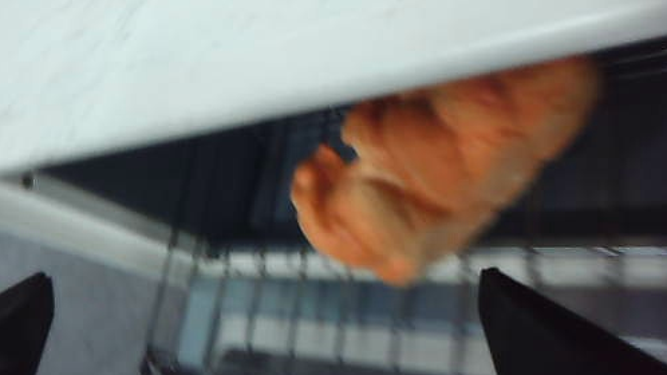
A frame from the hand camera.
Operator: If the arm slides the pale oven roof near (295, 0) to the left in the image, does that move it away from or toward the bread near (443, 162)?
Robot: Away from.
Operator: With fake shallow focus locked on the nearest part of the scene, which of the bread near (443, 162) or the pale oven roof near (295, 0) would look crisper?
Robot: The pale oven roof.
Operator: If you scanned the image starting at its right edge, which would you reach last, the pale oven roof near (295, 0) or the bread near (443, 162)?
Robot: The pale oven roof.
